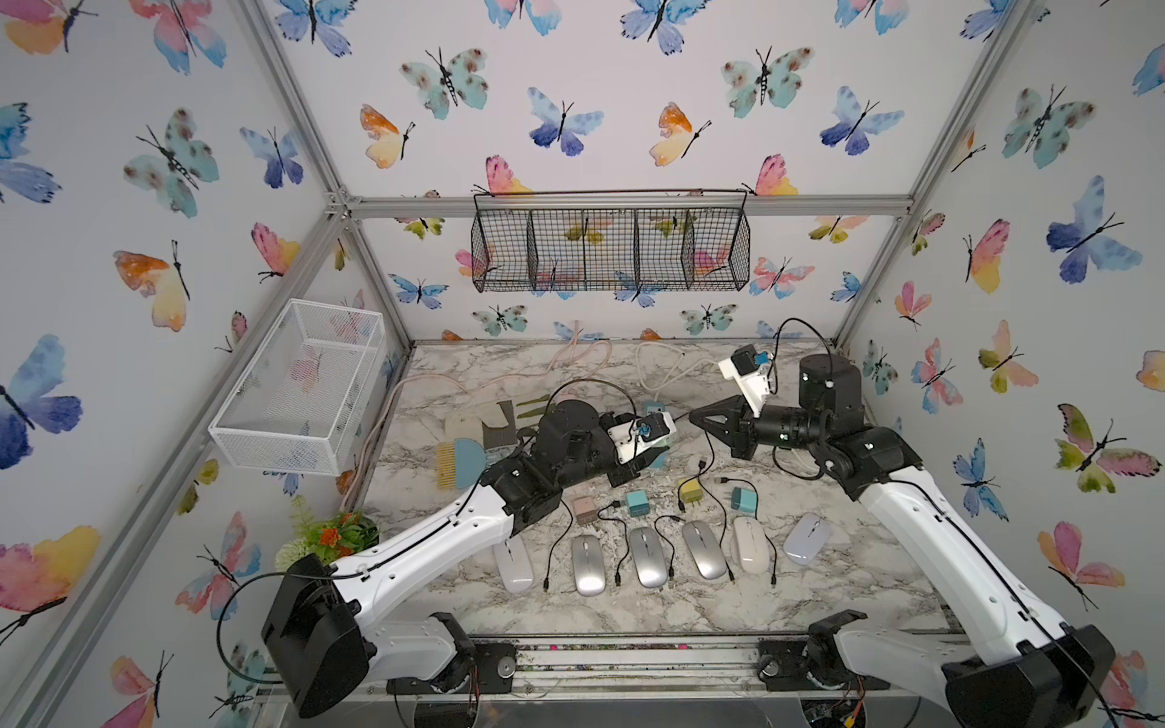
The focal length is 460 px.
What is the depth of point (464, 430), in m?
1.061
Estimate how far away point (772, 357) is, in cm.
59.8
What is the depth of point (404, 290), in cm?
114.3
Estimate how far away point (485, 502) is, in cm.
52.3
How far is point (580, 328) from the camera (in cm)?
125.7
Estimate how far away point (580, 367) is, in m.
1.185
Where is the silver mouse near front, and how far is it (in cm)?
(588, 552), 86.0 cm
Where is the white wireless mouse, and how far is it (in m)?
(515, 566), 0.846 m
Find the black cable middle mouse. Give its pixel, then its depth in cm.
(673, 517), 92.0 cm
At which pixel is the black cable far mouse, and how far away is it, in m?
(699, 465), 0.997 m
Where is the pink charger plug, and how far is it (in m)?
(585, 508), 0.915 m
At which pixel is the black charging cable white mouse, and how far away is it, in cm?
(546, 581), 84.4 cm
